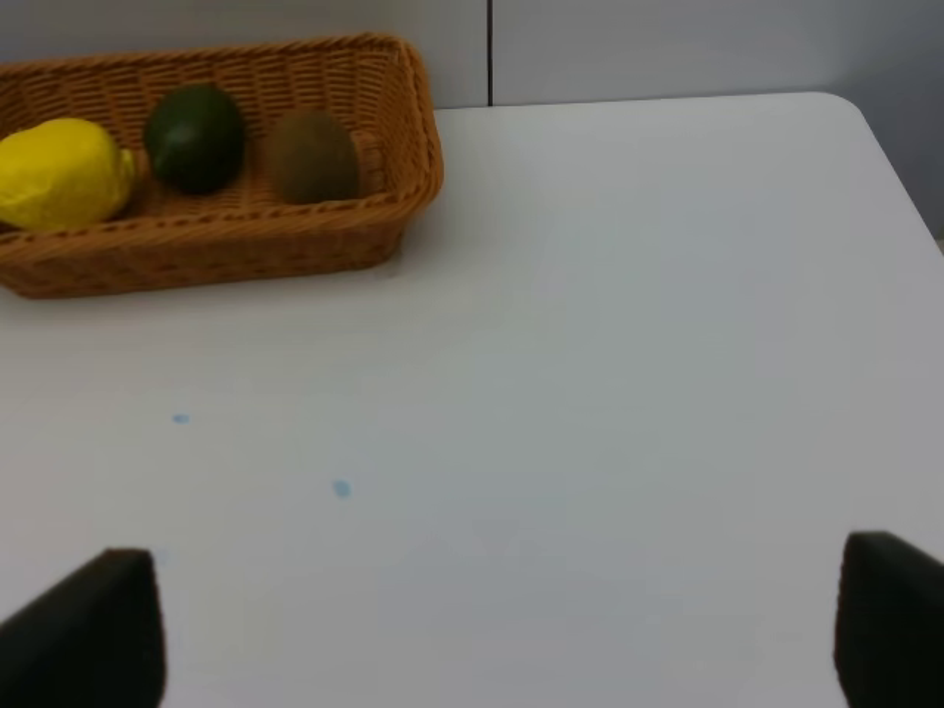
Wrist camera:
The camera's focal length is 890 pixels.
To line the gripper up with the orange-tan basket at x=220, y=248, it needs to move 14.7 cm to the left.
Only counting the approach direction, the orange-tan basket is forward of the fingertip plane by 39.8 cm.
